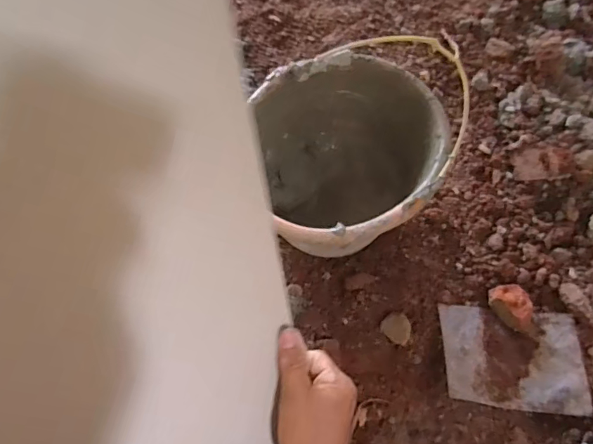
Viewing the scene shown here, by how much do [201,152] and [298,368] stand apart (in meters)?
0.19

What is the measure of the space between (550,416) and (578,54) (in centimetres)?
69.2

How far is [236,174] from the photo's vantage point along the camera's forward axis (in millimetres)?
362

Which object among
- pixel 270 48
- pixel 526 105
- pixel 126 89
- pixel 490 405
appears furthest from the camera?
pixel 270 48

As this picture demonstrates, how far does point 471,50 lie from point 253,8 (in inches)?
18.44

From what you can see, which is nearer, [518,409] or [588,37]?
[518,409]

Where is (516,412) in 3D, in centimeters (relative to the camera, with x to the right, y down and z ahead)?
(29.5, 25.5, 61.5)

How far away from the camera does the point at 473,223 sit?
74.3 centimetres

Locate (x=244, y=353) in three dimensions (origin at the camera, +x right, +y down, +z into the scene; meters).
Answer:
(-0.042, 0.104, 0.365)

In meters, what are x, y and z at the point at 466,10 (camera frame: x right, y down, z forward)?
(0.365, -0.455, 0.985)

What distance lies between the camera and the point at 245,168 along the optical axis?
1.197 ft

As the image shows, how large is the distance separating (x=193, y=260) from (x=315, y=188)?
40.8cm

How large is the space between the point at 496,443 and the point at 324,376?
0.34 meters

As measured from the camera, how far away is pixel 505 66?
2.990 feet

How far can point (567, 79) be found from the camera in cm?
89.4

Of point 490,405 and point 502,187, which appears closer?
point 490,405

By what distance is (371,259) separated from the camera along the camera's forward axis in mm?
704

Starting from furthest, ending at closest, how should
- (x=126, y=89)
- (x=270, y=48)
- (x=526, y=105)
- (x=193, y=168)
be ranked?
(x=270, y=48) > (x=526, y=105) > (x=193, y=168) > (x=126, y=89)

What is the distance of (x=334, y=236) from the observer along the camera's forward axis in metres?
0.53

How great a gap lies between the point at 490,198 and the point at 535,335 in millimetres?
230

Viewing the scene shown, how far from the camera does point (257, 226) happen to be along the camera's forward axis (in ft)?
1.22

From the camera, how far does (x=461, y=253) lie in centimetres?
71.1

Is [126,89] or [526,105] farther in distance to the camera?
[526,105]
